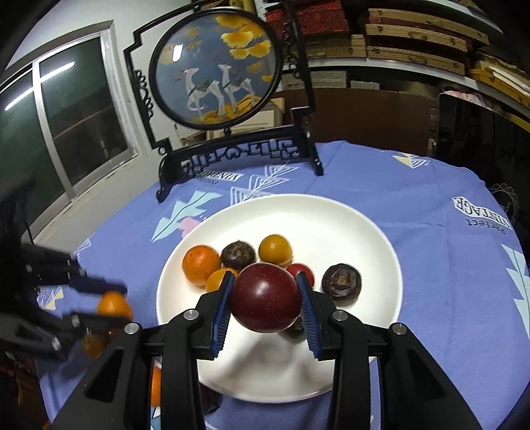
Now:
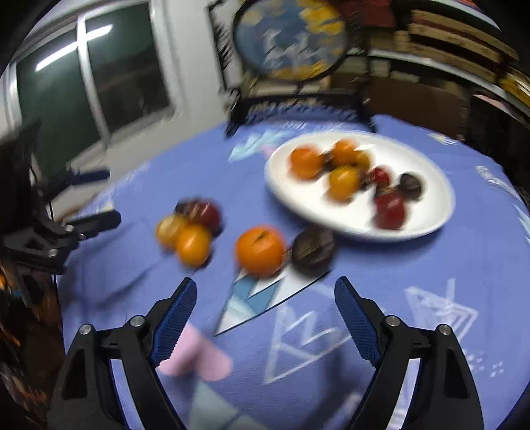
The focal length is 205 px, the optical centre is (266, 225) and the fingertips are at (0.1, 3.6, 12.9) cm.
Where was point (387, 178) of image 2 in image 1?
[308, 279]
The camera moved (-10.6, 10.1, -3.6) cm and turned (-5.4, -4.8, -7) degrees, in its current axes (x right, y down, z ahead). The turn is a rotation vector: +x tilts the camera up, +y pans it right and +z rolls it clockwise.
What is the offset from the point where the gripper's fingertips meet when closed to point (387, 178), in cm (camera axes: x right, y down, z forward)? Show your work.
Same point in image 1: (308, 279)
Lens distortion: too large to triangulate
Depth by eye ≈ 22.0 cm
Right of the camera ≈ 15.2 cm
Down from the camera ≈ -6.0 cm
Offset = (right, down, depth) - fingertips = (15.2, -6.0, 22.0) - (0.1, 3.6, 12.9) = (15.1, -9.6, 9.1) cm
Between the fingers? no
